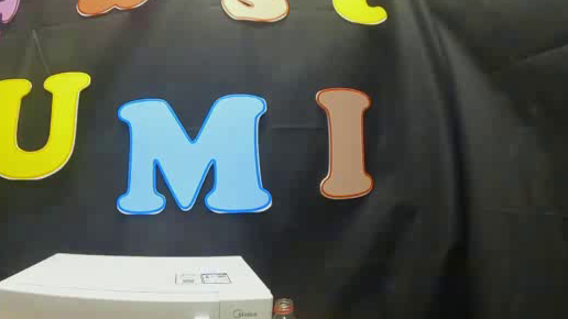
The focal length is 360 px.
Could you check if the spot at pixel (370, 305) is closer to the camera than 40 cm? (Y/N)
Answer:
N
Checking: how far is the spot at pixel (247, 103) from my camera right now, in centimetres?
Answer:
85.0 cm
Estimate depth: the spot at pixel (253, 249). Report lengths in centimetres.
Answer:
79.2 cm
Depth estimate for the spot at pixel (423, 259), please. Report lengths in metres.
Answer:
0.859 m
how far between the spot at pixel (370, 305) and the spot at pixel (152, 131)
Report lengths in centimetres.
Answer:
73.0 cm
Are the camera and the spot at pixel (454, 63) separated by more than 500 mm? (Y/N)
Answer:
Y
